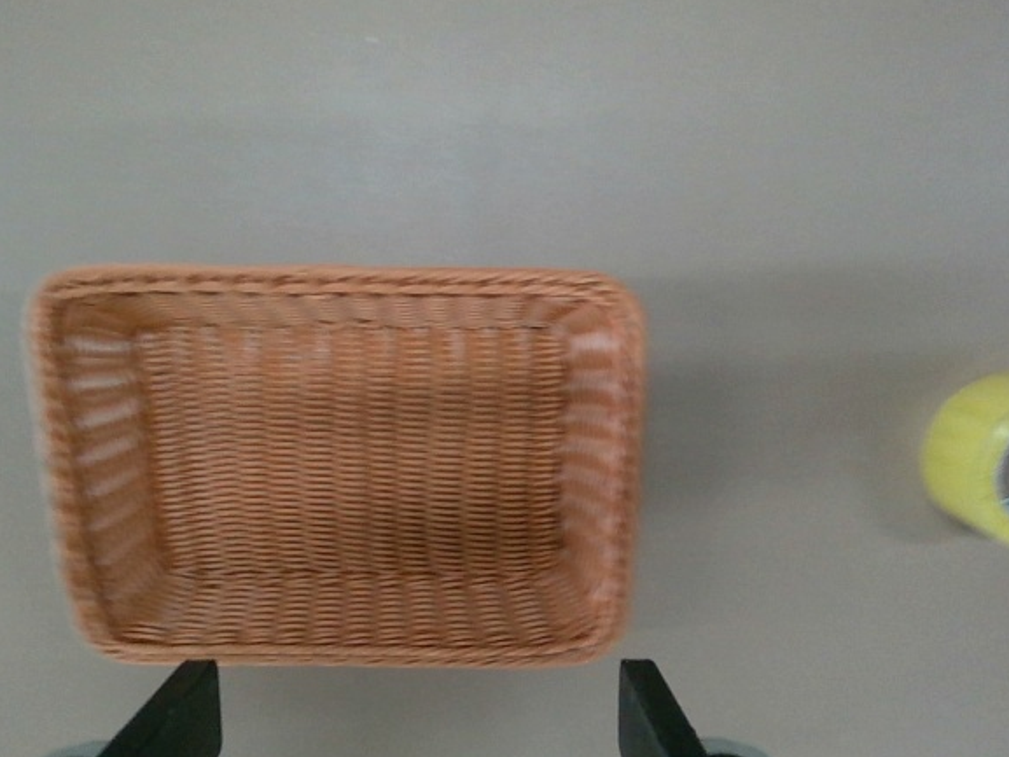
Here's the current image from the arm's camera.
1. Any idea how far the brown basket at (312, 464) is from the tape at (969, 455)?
Somewhere around 42.4 centimeters.
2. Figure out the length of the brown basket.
Roughly 33.8 centimeters.
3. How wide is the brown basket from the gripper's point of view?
Approximately 23.7 centimeters.
